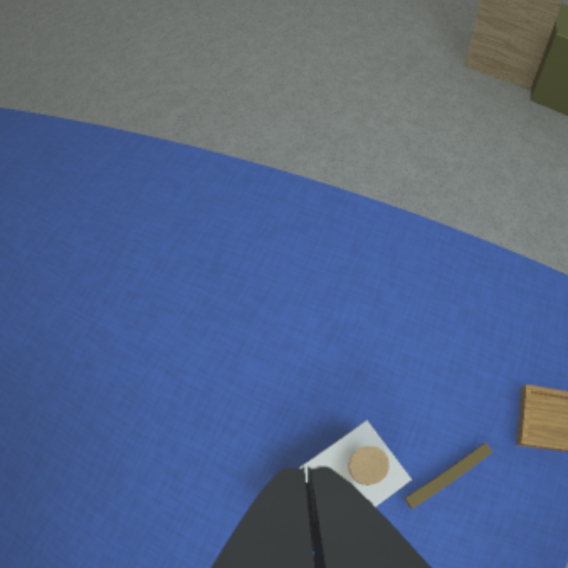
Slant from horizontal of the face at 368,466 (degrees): 0
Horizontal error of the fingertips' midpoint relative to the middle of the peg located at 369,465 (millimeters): 61
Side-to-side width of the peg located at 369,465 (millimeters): 40
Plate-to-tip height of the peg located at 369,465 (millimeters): 19
